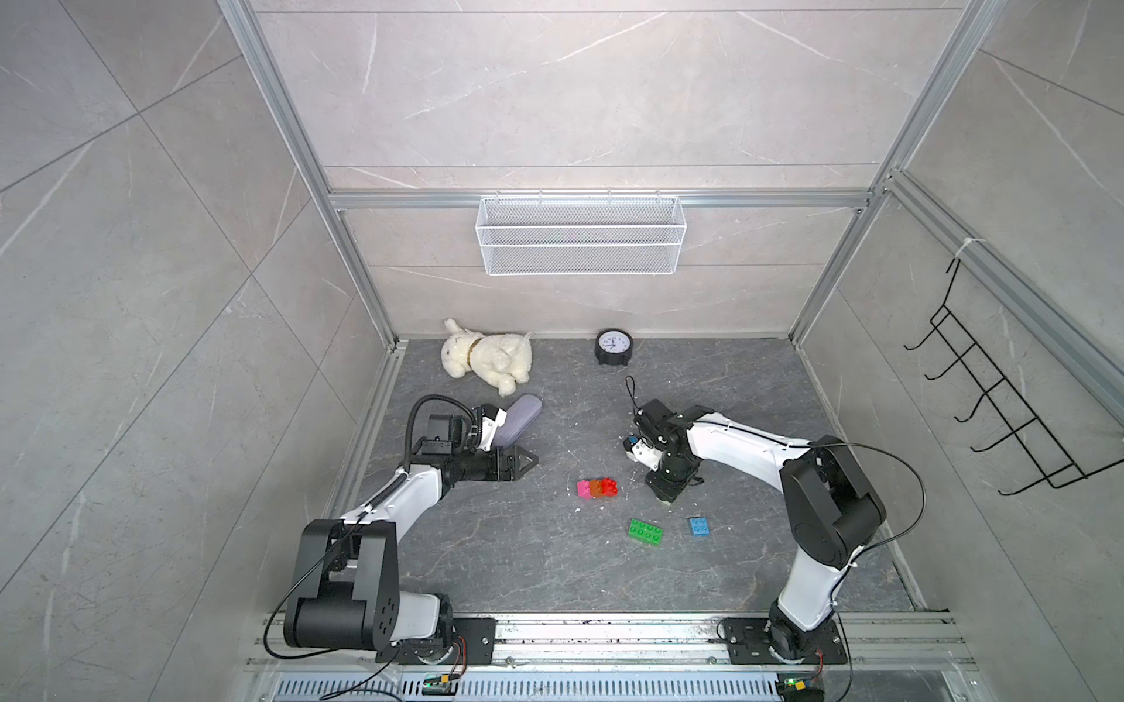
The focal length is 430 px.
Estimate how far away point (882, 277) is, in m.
0.949
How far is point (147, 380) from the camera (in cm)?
56.3
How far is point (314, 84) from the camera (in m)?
0.776
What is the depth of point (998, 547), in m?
0.690
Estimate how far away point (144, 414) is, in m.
0.559
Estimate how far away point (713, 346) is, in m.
1.213
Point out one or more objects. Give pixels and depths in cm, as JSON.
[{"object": "red lego brick", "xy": [609, 487], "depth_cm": 90.8}, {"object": "pink lego brick", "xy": [583, 489], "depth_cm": 90.3}, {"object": "cream plush dog toy", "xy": [502, 360], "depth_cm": 103.2}, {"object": "purple glasses case", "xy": [521, 410], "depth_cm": 103.7}, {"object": "aluminium mounting rail", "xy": [542, 658], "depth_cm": 74.4}, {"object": "black round clock", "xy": [614, 346], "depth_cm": 117.4}]
